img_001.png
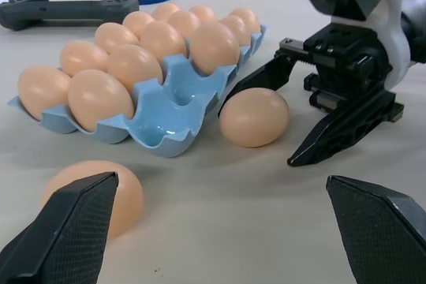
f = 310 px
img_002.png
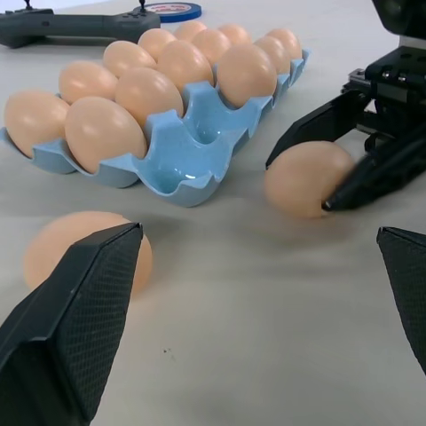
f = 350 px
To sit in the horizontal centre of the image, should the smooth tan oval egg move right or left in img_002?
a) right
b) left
b)
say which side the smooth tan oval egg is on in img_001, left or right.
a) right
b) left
b)
